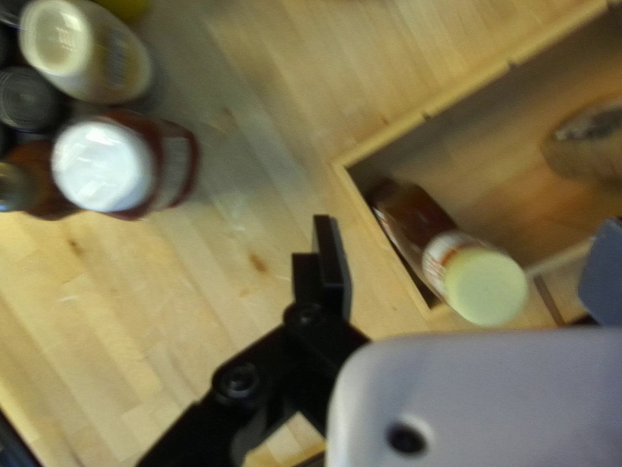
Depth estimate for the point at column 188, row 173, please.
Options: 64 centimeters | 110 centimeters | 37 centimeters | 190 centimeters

37 centimeters

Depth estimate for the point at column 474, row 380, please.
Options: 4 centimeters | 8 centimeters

8 centimeters

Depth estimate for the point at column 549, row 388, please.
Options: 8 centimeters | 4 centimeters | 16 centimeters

8 centimeters

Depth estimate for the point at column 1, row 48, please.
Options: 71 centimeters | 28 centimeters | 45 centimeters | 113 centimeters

28 centimeters

